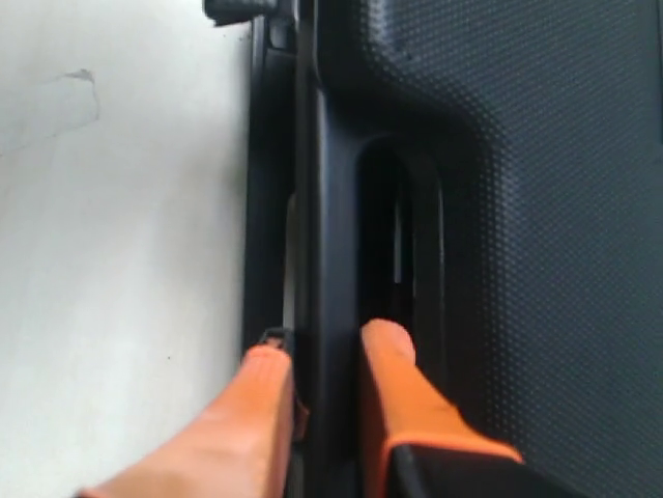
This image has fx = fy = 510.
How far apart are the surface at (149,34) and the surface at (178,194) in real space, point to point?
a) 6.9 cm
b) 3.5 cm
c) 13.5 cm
a) 6.9 cm
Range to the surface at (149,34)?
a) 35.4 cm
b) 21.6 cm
b) 21.6 cm
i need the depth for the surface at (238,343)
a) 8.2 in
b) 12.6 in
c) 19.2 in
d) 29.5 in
a) 8.2 in
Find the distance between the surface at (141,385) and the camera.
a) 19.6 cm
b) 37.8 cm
a) 19.6 cm
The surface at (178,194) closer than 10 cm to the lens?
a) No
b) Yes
a) No
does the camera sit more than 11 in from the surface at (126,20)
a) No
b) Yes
a) No
